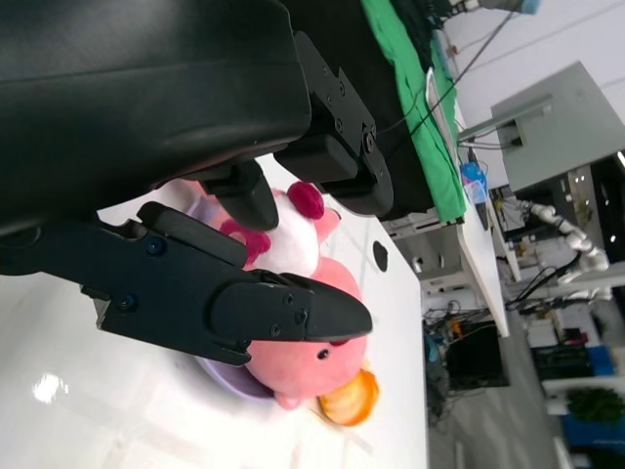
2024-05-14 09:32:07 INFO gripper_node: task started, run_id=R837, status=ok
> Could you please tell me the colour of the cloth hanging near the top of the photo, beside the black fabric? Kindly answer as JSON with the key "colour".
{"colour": "green"}
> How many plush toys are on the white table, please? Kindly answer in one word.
One
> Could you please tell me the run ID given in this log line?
The run ID is R837.
> Point (476,316) and the doll near (335,276): which is further from the camera?
point (476,316)
> how far is point (555,291) from the doll near (335,276) in real life
(Unit: cm) Number only.
266.3
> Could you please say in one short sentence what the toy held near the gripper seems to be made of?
It seems to be made of soft, plush fabric.
